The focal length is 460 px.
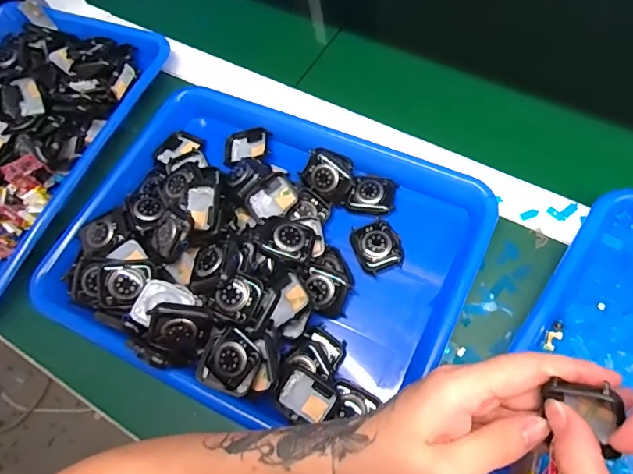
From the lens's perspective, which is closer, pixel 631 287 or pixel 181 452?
pixel 181 452

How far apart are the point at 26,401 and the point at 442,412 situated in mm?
1196

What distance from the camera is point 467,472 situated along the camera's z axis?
22.2 cm

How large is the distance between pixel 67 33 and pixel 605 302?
2.020 feet

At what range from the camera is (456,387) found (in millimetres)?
225

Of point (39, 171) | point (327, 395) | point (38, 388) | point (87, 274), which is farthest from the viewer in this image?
point (38, 388)

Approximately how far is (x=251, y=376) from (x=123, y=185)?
8.83 inches

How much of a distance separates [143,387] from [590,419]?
0.583 meters

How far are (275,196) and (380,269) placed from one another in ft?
0.357

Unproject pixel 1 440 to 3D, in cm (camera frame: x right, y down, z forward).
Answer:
(-70.6, 45.8, 110.8)

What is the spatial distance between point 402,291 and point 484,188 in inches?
4.27

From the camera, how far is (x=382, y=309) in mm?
374

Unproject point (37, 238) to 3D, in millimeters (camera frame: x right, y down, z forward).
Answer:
(-247, 2, 435)

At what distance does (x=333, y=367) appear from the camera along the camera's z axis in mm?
352

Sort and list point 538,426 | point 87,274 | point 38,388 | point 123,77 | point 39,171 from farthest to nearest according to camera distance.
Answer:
point 38,388 → point 123,77 → point 39,171 → point 87,274 → point 538,426

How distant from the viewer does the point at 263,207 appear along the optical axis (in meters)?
0.404

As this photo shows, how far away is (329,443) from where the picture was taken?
25.6cm

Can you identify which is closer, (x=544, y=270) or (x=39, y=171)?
(x=544, y=270)

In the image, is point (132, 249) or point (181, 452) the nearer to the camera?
point (181, 452)

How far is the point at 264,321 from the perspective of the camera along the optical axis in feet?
1.122

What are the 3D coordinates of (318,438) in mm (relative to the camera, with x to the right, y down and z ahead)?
(1, 113, 262)

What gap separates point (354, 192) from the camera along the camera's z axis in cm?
40.6

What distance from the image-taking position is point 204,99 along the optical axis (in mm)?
470
